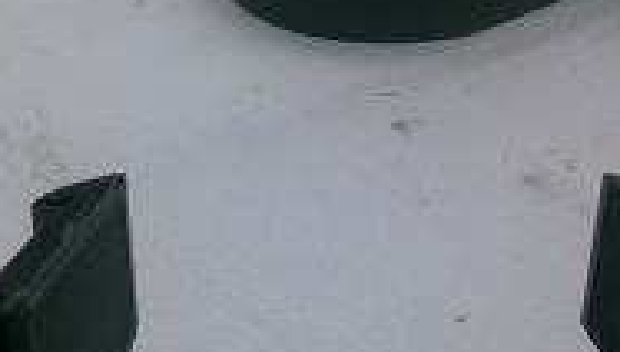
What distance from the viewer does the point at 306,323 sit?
186 mm

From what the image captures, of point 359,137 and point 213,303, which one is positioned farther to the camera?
point 359,137

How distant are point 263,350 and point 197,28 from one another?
18.6 centimetres

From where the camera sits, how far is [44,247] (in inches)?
3.25

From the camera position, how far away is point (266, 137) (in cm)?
25.4

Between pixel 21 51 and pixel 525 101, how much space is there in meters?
0.208

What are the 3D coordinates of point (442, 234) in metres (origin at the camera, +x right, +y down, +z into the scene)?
(0.039, 0.017, 0.213)

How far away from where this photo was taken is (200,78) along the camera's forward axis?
0.288m

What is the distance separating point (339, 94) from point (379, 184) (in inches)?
2.28

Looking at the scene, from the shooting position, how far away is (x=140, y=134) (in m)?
0.256

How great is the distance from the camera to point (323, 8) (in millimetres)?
306

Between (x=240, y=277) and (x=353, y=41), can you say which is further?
(x=353, y=41)

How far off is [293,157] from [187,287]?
68 mm

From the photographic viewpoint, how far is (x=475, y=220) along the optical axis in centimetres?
21.9

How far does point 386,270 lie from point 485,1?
0.521ft

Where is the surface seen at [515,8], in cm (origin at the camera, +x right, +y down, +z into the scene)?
(9.1, -7.4, 32.6)

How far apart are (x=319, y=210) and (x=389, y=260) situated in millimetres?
30

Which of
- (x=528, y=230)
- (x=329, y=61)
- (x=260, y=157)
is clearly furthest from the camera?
(x=329, y=61)

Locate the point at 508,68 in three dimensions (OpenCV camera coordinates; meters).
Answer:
(0.080, -0.043, 0.295)

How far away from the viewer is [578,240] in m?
0.212

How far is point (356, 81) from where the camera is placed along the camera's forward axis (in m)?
0.287

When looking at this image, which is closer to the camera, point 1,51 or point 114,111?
point 114,111

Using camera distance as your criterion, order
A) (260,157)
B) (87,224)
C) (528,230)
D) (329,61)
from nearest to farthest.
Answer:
1. (87,224)
2. (528,230)
3. (260,157)
4. (329,61)
